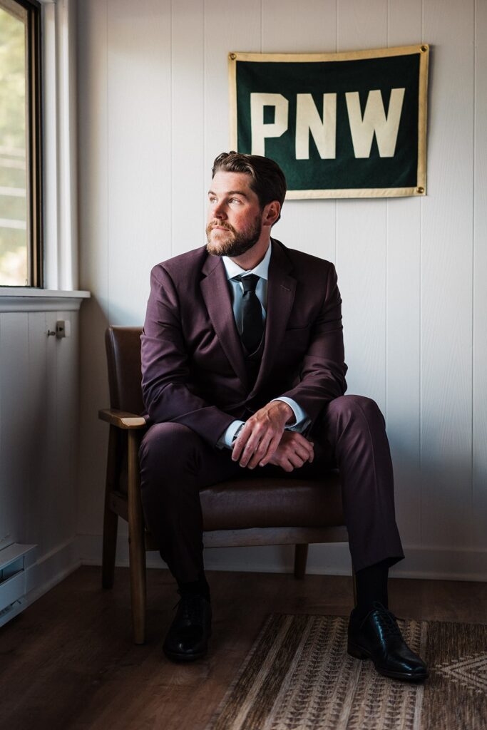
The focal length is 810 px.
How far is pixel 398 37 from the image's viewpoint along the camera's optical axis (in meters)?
2.75

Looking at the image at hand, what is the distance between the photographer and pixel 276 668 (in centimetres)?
206

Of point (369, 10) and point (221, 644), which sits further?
point (369, 10)

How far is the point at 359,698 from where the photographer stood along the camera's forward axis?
189 centimetres

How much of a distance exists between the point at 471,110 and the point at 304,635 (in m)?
1.79

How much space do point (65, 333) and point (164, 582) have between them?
93 cm

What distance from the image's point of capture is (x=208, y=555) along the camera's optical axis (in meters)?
2.95

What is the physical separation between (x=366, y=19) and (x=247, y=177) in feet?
2.70

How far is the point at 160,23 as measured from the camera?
2.90 meters

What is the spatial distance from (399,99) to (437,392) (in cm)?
101

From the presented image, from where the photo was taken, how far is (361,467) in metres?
2.09

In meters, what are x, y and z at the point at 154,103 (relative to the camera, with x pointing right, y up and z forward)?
(-0.32, 0.94, 2.91)

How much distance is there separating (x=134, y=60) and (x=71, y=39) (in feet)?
0.76

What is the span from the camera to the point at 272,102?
2816 mm

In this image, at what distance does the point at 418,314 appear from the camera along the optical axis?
111 inches

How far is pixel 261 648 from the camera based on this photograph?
2.19 metres

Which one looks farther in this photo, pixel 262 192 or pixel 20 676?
pixel 262 192

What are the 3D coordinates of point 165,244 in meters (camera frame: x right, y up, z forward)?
(-0.29, 0.44, 2.93)

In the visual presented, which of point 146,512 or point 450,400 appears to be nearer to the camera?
point 146,512

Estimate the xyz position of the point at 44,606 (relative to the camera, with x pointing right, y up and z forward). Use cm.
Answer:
(-62, -76, 253)

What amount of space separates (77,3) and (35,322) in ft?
3.97
